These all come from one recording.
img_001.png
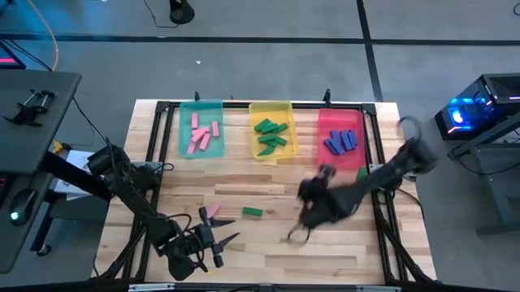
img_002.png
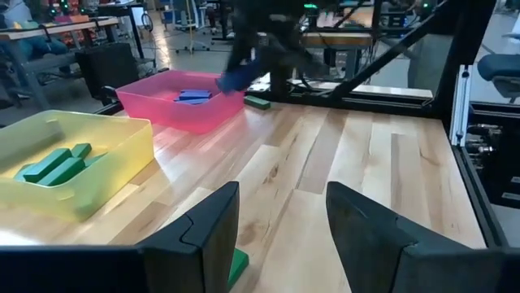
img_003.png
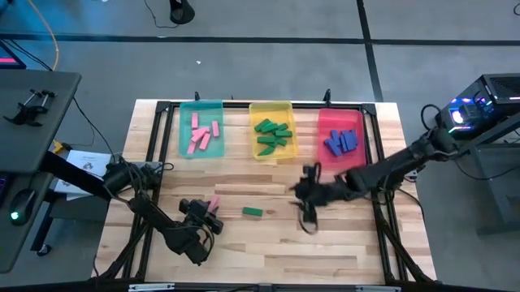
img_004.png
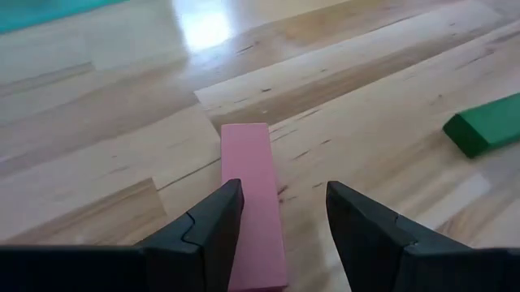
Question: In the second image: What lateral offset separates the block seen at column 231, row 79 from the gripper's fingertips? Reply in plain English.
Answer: 0.052 meters to the left, more or less.

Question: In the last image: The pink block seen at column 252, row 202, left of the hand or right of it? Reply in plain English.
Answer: Left.

